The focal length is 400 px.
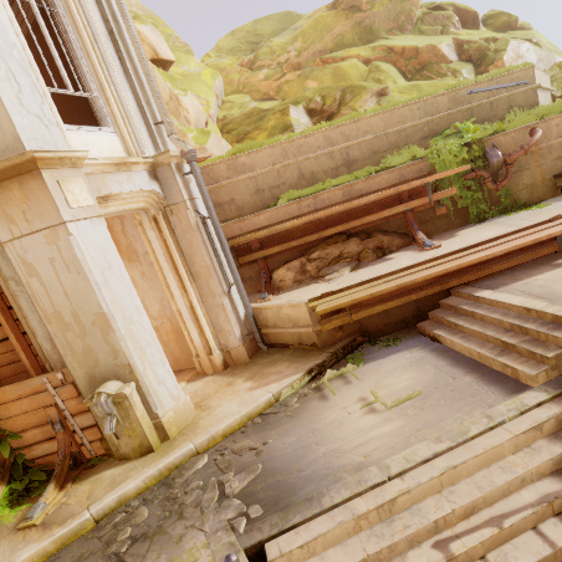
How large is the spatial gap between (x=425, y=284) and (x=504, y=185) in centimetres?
406

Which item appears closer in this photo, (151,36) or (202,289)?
(202,289)

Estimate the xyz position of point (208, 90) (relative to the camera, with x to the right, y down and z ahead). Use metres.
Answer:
(-3.14, -8.52, 19.14)

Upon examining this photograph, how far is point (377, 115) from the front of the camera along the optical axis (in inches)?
436

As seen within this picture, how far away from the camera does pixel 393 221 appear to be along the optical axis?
10.3m

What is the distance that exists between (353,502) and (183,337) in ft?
20.4

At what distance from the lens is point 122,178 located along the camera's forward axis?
749cm

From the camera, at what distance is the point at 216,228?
28.1 ft

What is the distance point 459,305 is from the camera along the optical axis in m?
7.05

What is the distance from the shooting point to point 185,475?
216 inches

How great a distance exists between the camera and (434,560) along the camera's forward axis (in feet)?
11.4

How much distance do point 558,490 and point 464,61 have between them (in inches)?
787

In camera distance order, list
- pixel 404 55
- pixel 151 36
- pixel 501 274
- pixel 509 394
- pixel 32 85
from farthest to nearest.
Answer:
1. pixel 404 55
2. pixel 151 36
3. pixel 501 274
4. pixel 32 85
5. pixel 509 394

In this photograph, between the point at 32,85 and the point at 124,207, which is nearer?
the point at 32,85

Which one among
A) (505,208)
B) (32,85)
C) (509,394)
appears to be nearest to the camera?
(509,394)

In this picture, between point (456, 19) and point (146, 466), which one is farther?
point (456, 19)

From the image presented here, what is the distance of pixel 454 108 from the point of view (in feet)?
36.9

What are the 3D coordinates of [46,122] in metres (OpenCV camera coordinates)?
(-3.37, -2.28, 6.44)

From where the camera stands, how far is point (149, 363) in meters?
6.57

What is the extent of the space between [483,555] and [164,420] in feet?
15.9

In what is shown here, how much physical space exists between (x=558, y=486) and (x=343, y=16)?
77.7ft

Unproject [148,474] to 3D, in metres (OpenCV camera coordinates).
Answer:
(-1.83, 2.73, 5.65)

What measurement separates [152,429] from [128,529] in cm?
166
